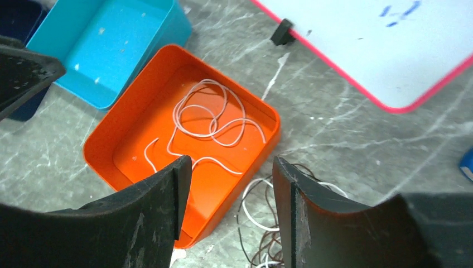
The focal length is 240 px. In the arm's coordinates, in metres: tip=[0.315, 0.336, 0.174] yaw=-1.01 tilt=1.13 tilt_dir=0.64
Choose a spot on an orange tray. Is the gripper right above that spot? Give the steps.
Orange tray: at (136, 121)
Going straight down, the gripper lands at: (259, 179)
Gap right in the picture ≈ -0.177 m
Gap up in the picture ≈ 0.085 m
Picture right, in the arm's axes = (cos(yaw), sin(yaw)) = (cos(-1.01), sin(-1.01)) = (0.532, -0.847)
Picture up, in the arm's axes = (-sin(yaw), cos(yaw)) = (0.847, 0.532)
Move = gap right × picture right + gap up × picture up = -0.177 × (0.532, -0.847) + 0.085 × (0.847, 0.532) = (-0.022, 0.195) m
Goal = tip + move = (0.315, 0.336) + (-0.022, 0.195) = (0.293, 0.531) m
Distance to move = √((-0.022)² + 0.195²) = 0.196 m
Lined up (within 0.02 m)? 0.196 ≥ 0.02, so no
